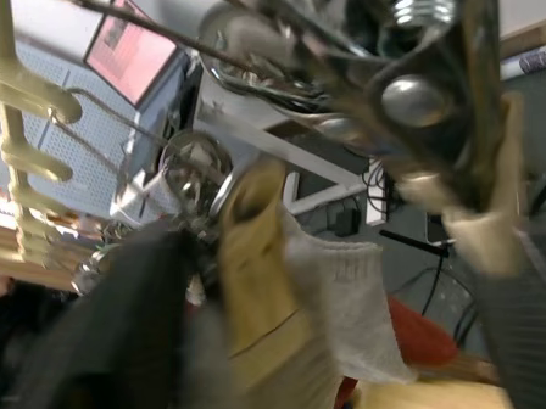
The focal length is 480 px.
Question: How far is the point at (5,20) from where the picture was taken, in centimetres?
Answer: 11.3 cm

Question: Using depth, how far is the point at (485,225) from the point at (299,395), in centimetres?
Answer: 5.4 cm

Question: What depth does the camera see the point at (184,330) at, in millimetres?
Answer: 94 mm

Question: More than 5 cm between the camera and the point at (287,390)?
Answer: Yes

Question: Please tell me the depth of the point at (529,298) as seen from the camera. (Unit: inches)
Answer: 2.9 in

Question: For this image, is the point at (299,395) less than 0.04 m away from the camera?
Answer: No

